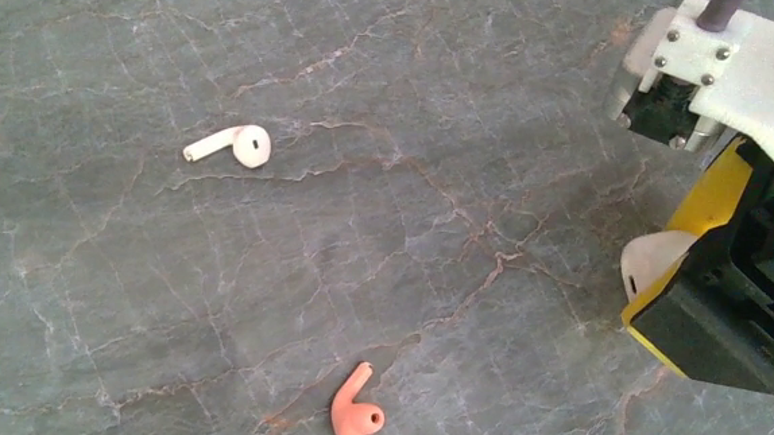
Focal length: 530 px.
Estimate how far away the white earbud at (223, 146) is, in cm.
20.2
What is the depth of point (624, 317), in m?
0.235
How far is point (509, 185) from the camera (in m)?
0.253
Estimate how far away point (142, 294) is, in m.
0.198
